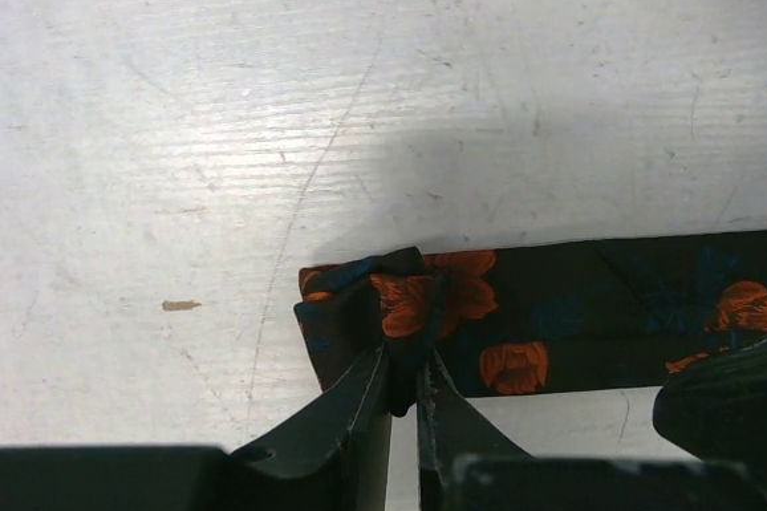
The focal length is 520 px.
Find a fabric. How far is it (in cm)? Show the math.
Pixel: (615, 312)
Opposite edges: (568, 242), (585, 389)
Span in the image = sqrt((585 - 568)^2 + (389 - 242)^2) = 148 px
Actual span: about 5.0 cm
Distance from the camera = focal length * actual span / span in the image = 520 * 5.0 / 148 = 17.6 cm
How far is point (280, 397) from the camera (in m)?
0.180
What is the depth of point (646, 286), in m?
0.168
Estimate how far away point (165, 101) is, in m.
0.156
